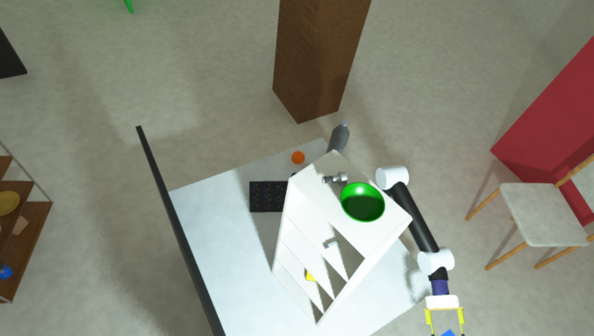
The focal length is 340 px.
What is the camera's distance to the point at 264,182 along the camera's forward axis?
172.5cm

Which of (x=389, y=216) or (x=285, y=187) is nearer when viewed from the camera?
(x=389, y=216)

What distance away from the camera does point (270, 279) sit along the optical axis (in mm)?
1458

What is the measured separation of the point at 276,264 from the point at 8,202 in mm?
1654

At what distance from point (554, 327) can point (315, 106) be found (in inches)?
88.30

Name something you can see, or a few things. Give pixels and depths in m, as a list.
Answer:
- book (267, 196): 1.677 m
- bolt (336, 178): 0.889 m
- bottle (339, 138): 1.678 m
- bowl (362, 202): 0.883 m

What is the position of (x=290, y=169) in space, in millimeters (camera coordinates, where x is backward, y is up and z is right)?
(-1820, -9, -36)

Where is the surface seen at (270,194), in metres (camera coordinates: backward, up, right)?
(-1.687, -0.130, -0.130)

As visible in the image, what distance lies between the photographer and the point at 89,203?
2266 millimetres

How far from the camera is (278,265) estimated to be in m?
1.427

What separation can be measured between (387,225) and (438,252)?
492mm

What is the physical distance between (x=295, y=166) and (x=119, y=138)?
5.189 ft

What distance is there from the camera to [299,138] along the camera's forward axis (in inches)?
111.91

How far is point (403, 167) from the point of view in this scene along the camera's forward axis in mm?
1302

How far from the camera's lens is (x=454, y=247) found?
241.3cm

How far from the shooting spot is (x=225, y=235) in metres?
1.551

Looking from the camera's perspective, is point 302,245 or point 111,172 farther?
point 111,172

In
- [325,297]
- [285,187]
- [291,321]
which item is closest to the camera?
[325,297]
